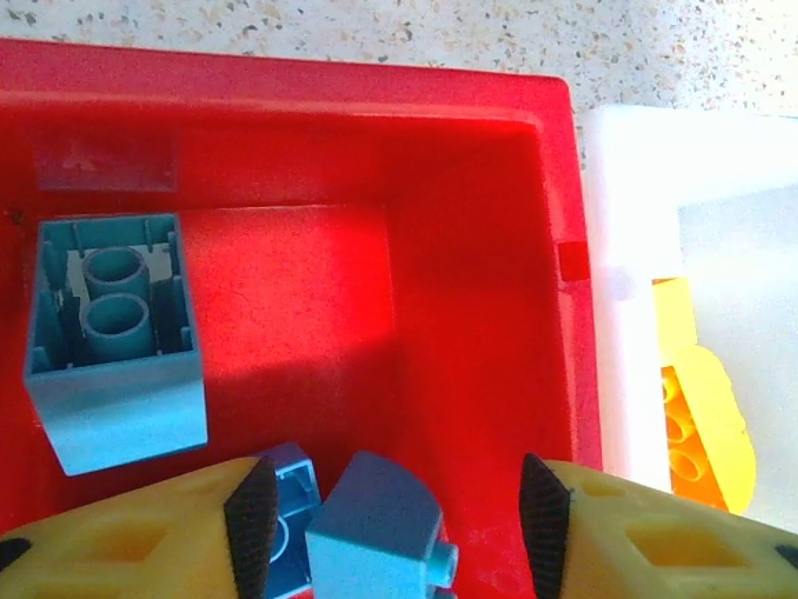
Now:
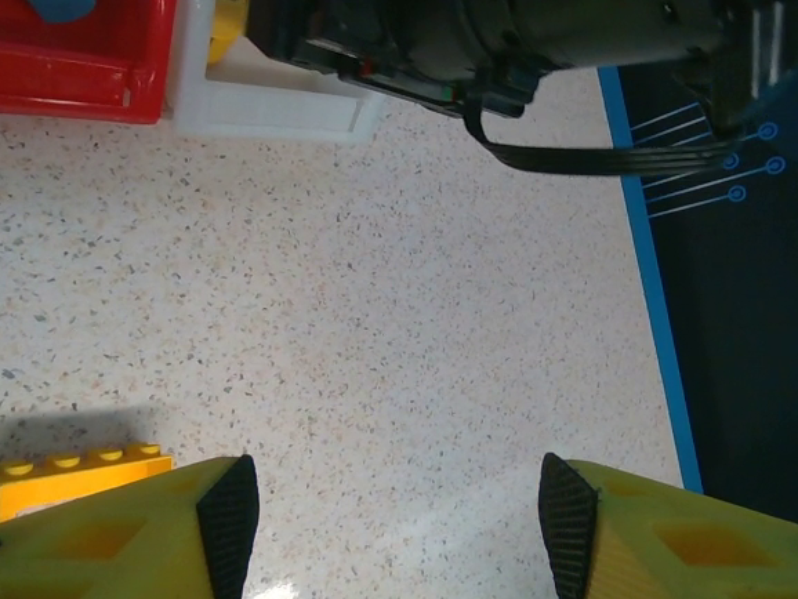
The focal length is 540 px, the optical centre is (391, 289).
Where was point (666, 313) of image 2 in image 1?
out of view
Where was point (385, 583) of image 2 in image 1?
out of view
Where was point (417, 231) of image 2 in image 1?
out of view
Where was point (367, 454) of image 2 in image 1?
out of view
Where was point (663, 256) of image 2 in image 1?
out of view
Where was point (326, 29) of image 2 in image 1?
moved
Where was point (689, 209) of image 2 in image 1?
out of view
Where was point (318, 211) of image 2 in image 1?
out of view
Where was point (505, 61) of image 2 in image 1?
moved
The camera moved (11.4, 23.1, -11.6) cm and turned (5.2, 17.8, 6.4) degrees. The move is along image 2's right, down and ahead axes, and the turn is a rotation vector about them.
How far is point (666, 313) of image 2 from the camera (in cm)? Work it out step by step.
Same point in image 1: out of view, so can't triangulate
Depth by eye: about 62.8 cm
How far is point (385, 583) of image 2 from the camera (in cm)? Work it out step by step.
Same point in image 1: out of view, so can't triangulate
Depth by eye: about 32.6 cm
